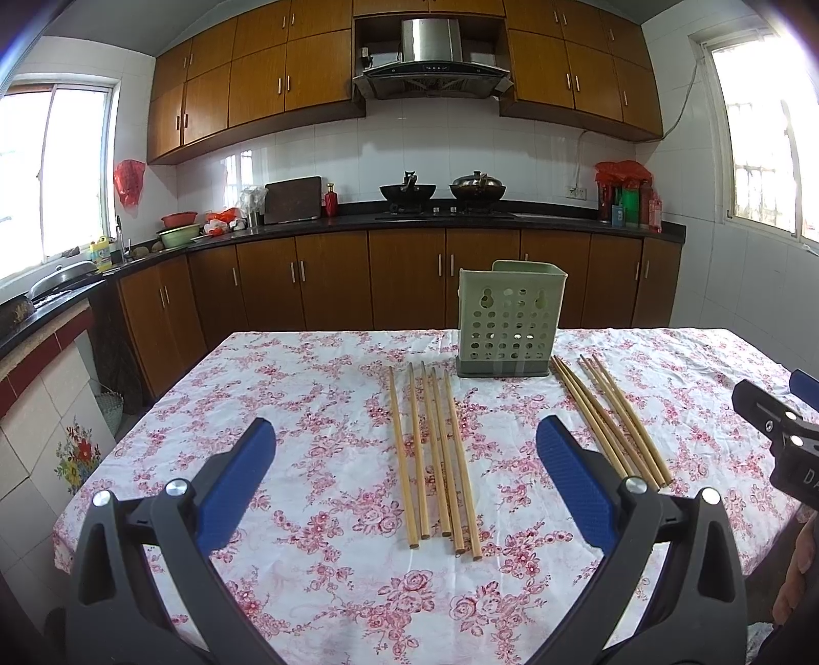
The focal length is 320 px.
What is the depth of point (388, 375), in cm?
41.2
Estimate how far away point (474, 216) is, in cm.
147.5
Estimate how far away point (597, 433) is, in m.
0.277
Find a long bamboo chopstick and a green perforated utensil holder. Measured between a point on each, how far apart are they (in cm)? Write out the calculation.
Long bamboo chopstick: pixel (393, 398), depth ≈ 36.2 cm
Green perforated utensil holder: pixel (510, 303), depth ≈ 35.7 cm
Offset in the image plane ≈ 17.7 cm
Depth offset = 36.2 - 35.7 = 0.5 cm
Total distance = √(offset in the image plane² + depth offset²) = √(17.7² + 0.5²) = 17.7 cm
